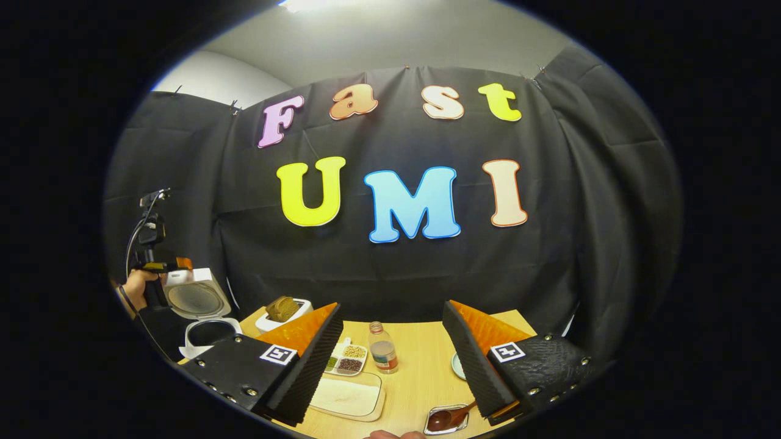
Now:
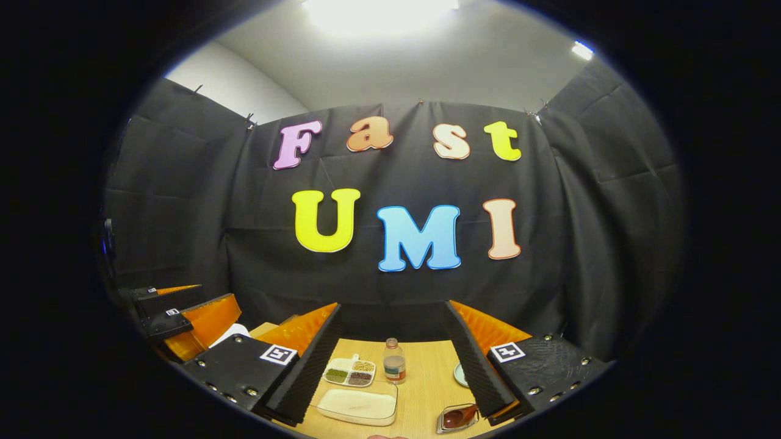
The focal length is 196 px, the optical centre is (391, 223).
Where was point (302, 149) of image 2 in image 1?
[285, 124]
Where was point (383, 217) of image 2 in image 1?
[371, 184]
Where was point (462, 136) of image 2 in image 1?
[454, 97]
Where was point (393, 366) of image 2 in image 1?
[381, 354]
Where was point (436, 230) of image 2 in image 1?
[431, 194]
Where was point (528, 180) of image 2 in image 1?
[531, 141]
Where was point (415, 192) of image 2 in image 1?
[405, 155]
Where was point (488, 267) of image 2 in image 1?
[492, 235]
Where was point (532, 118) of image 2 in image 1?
[530, 82]
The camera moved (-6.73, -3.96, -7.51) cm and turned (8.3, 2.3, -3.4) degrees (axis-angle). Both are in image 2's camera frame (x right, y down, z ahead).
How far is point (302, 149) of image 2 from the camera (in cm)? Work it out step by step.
Same point in image 1: (285, 124)
Lens distortion: too large to triangulate
Depth ~ 91.2 cm
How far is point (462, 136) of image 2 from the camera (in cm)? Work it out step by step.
Same point in image 1: (454, 97)
Lens distortion: too large to triangulate
Depth ~ 93.0 cm
